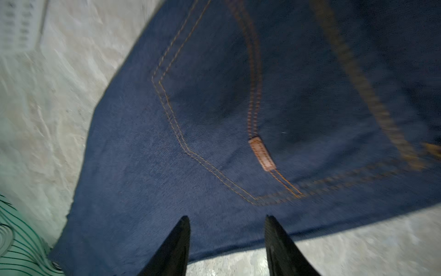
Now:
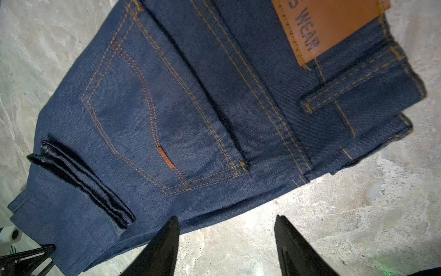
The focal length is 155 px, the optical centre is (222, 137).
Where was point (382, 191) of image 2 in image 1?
out of view
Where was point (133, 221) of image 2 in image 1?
hidden
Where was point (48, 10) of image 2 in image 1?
[100, 31]
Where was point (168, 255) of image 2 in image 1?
on the gripper
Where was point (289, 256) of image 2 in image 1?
on the gripper
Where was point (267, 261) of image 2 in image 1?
out of view
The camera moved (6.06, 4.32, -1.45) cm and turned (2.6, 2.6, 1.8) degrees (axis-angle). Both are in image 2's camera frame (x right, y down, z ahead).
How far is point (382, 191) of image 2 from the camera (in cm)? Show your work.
Same point in image 1: out of view, so can't triangulate
Depth by eye ≈ 13.7 cm
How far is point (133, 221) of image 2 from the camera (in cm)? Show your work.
Same point in image 1: hidden, so can't triangulate
Depth by eye ≈ 24.0 cm
